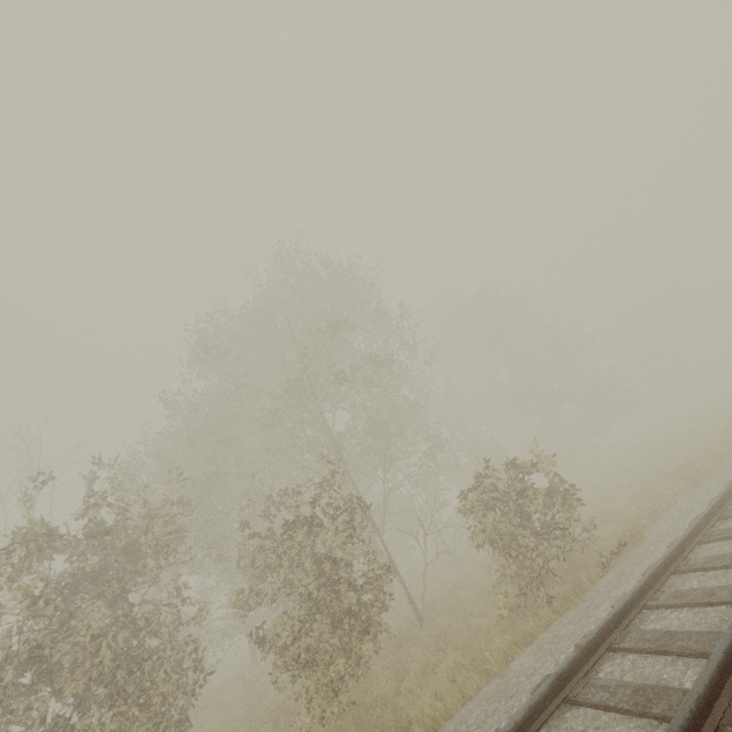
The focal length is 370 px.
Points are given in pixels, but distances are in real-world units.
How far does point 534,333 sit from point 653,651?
34.2m

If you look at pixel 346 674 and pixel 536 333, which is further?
pixel 536 333

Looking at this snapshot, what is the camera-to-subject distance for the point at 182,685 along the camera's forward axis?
293 inches

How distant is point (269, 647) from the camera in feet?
24.9

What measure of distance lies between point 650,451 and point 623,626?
19.2 metres

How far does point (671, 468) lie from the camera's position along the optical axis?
13.0 meters

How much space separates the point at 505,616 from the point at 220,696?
12.4 metres

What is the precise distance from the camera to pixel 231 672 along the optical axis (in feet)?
57.7

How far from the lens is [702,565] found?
5308mm

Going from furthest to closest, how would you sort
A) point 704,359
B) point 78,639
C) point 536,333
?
point 704,359
point 536,333
point 78,639

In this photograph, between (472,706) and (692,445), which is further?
(692,445)

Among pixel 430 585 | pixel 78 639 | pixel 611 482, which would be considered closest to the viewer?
pixel 78 639

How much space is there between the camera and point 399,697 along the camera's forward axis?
7.01 metres

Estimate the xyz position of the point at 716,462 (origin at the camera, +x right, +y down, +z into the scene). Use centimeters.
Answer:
(1049, 289, 1109)

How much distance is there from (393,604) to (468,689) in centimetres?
909

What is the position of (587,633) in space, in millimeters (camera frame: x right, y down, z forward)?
(3040, 3673, 5091)

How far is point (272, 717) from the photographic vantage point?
29.0 ft

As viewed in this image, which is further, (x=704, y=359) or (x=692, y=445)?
(x=704, y=359)

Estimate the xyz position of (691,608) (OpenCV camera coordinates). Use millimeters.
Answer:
(4031, 2999, 4596)

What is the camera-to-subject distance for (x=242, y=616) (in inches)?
300

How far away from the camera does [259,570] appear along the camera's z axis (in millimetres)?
8108
